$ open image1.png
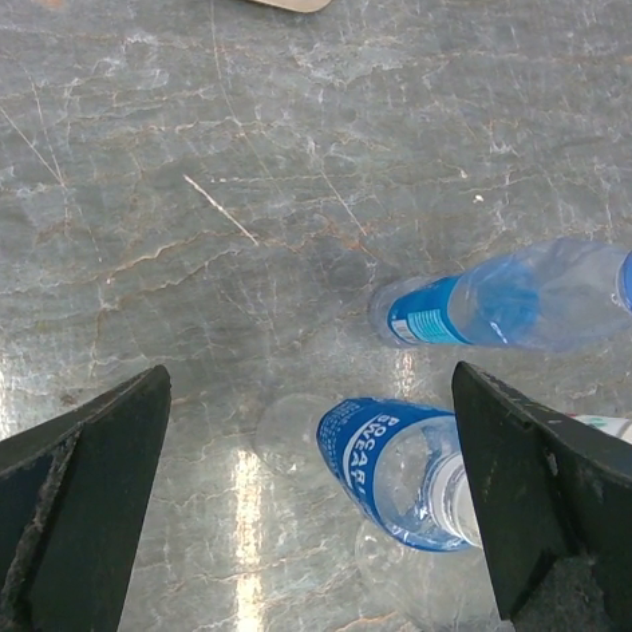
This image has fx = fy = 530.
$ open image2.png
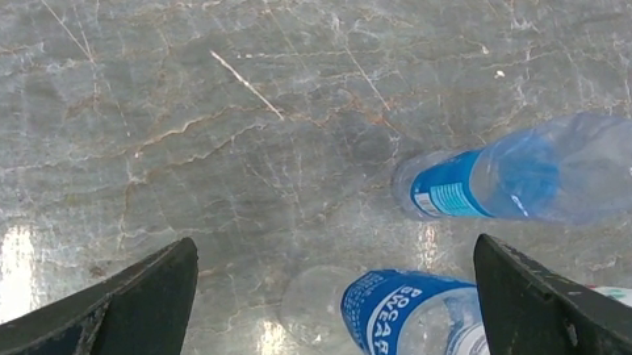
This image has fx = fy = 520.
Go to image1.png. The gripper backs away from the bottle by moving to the left.
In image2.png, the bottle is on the right.
